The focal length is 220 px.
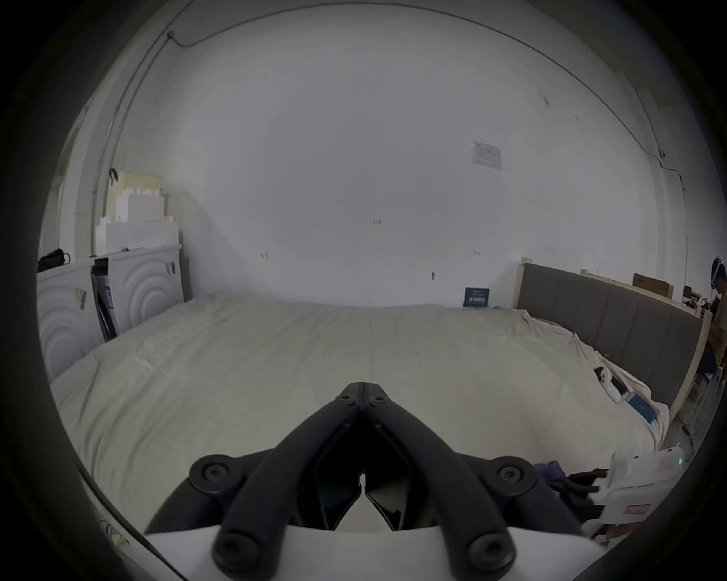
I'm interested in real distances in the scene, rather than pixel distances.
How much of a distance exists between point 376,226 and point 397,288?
0.365 metres

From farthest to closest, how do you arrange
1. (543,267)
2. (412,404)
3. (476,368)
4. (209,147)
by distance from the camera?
(209,147)
(543,267)
(476,368)
(412,404)

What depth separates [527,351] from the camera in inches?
24.57

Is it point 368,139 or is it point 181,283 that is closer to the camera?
point 368,139

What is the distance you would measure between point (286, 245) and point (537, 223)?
163.9 centimetres

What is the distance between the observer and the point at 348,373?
0.541 m

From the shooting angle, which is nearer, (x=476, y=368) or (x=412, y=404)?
(x=412, y=404)

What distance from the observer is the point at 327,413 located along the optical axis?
0.079 m

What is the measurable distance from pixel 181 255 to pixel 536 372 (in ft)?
6.603

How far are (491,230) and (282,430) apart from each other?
138.0cm

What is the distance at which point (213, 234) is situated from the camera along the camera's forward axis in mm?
1126

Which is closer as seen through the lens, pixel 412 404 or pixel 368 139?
pixel 412 404

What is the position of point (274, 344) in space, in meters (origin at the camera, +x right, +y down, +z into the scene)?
(-0.294, 0.175, 0.654)

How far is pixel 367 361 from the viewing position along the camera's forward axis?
0.601m

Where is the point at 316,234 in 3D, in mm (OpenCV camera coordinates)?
(-262, -315, 1141)

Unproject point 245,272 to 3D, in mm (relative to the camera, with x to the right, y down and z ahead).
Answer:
(-722, -116, 1183)

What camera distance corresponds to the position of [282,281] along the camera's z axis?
3.928ft

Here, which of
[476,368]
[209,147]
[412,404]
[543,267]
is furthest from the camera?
[209,147]

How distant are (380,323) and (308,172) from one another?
90.6 centimetres

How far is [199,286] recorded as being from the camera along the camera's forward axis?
1.201m

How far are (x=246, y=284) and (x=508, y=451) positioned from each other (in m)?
1.410

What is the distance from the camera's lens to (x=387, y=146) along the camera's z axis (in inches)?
40.41

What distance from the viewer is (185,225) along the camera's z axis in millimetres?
1105
